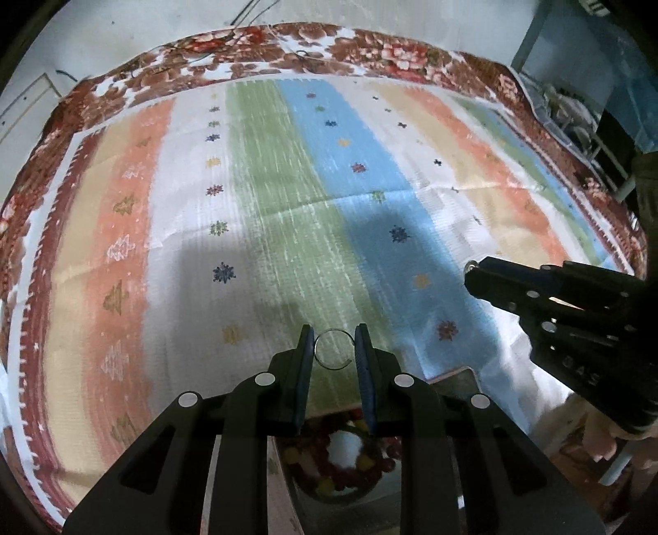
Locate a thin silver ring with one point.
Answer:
[333,348]

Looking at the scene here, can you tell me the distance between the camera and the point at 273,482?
0.473 ft

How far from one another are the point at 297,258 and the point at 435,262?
152 mm

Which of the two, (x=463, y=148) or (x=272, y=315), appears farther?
(x=463, y=148)

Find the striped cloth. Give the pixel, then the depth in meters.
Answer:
(288, 231), 0.260 meters

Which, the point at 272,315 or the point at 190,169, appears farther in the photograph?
the point at 190,169

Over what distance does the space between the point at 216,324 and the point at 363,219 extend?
19.0cm

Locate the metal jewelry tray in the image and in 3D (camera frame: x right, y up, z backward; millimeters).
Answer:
[457,381], at (85, -75, -148)

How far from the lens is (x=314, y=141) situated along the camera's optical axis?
340 mm

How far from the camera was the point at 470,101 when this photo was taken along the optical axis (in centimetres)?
60.9

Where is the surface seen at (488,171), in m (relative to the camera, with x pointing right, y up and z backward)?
(0.298, 0.192, -0.392)

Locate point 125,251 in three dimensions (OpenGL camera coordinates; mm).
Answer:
(-237, 24, -215)

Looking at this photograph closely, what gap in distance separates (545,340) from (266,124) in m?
0.429

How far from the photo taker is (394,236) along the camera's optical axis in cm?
27.8

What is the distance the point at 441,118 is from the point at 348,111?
0.237m

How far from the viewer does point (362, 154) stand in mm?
340

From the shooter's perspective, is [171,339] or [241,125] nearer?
[171,339]

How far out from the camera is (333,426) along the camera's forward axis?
0.171 meters

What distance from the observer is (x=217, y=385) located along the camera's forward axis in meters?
0.177

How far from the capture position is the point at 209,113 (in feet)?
1.146
